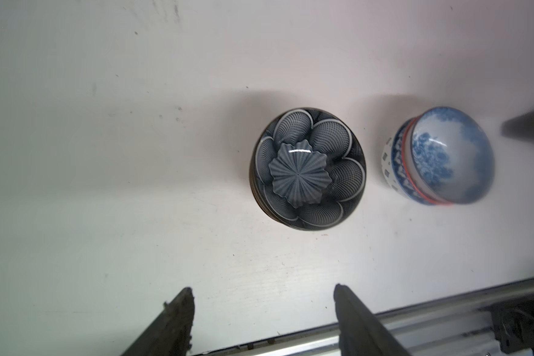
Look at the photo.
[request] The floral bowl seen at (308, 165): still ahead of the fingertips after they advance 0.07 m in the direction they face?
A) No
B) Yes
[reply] B) Yes
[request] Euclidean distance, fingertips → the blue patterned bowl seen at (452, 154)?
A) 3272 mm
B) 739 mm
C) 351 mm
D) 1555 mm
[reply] C) 351 mm
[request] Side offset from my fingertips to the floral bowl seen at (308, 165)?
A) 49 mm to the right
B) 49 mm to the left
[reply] A) 49 mm to the right
